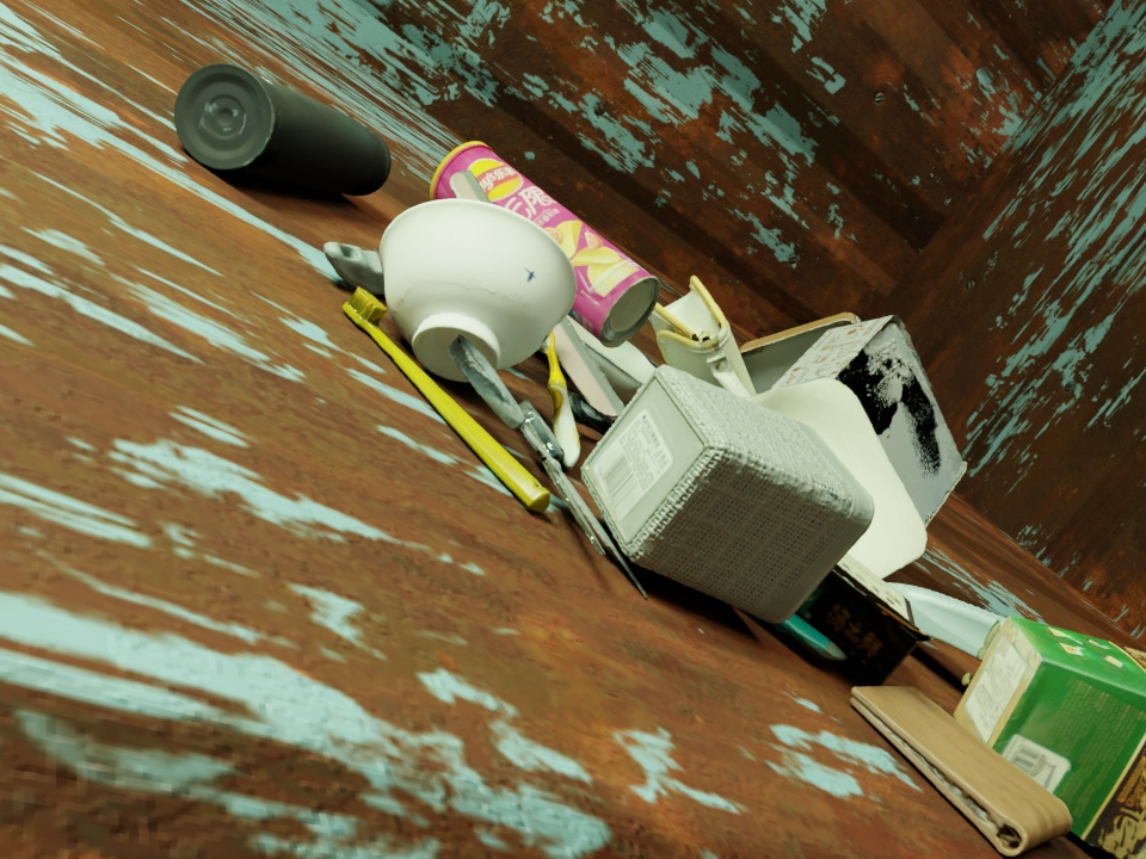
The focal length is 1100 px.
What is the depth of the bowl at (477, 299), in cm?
63.2
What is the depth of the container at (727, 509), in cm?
57.0
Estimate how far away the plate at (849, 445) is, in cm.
83.0
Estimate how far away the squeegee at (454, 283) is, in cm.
76.3
